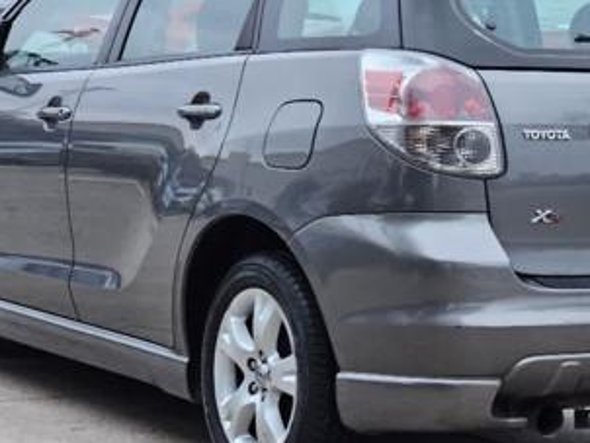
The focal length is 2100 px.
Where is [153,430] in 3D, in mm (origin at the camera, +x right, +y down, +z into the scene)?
(-441, 651, 6582)

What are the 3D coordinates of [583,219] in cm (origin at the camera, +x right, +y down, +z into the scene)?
(73, 0, 528)

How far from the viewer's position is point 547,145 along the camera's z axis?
5.25 m

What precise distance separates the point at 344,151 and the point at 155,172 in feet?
3.06

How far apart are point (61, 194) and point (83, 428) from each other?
73 centimetres

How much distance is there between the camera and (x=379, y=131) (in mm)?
5235

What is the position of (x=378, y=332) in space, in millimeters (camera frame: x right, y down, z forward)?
(206, 276, 5201)

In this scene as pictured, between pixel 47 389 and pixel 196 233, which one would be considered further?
pixel 47 389

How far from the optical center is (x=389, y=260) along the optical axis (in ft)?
16.9

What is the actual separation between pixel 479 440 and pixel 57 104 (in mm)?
1700

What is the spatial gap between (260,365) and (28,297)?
1.45 m

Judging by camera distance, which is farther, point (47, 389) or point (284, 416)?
point (47, 389)

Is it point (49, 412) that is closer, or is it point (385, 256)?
point (385, 256)

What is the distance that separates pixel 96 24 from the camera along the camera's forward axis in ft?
22.0

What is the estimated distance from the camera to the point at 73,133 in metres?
6.55

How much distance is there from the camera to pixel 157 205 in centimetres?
606

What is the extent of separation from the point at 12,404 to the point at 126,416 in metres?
0.40

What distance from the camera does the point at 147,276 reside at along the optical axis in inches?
241

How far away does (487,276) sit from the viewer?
202 inches

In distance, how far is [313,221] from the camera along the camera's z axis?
536 centimetres

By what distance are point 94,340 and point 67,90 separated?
0.81m
